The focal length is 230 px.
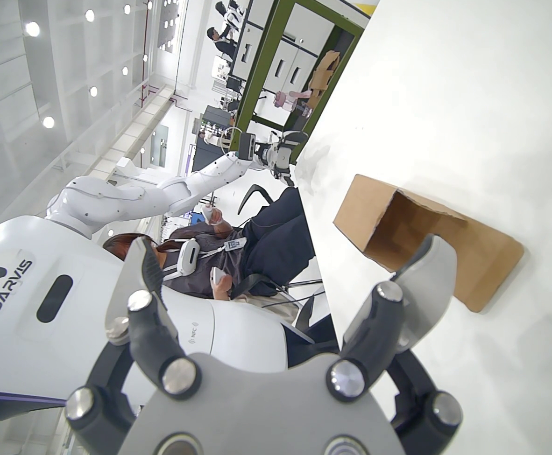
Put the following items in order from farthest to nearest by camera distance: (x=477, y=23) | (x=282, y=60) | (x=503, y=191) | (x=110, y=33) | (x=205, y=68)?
(x=205, y=68), (x=110, y=33), (x=282, y=60), (x=477, y=23), (x=503, y=191)

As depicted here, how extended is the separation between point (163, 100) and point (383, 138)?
7.447m

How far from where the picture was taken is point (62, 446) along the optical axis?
2.736 meters

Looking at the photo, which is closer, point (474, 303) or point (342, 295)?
point (474, 303)

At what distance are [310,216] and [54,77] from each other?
5468mm

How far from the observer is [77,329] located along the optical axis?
299 millimetres

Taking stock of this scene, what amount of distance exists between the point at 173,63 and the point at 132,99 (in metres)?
1.526

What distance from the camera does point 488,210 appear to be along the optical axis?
8.49 inches

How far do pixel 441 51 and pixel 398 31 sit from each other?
0.460ft

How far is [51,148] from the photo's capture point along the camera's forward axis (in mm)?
3847

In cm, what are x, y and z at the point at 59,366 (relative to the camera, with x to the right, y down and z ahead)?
(-29.4, 18.8, 27.3)

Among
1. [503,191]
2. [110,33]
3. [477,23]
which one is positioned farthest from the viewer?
[110,33]

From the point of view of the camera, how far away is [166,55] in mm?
5664

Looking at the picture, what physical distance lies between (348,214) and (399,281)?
0.235 metres

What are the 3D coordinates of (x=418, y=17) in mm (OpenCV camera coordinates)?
(241, -355, 339)

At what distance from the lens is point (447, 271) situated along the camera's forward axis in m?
0.081

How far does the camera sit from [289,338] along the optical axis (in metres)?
0.545

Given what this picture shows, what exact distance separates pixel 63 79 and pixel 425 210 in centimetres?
584.3

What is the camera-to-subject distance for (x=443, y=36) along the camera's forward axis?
291mm

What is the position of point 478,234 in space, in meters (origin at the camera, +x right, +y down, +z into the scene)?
(0.207, 0.007, 0.219)

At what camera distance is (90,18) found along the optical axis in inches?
139.56

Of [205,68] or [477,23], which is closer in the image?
[477,23]

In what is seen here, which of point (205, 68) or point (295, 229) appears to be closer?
point (295, 229)
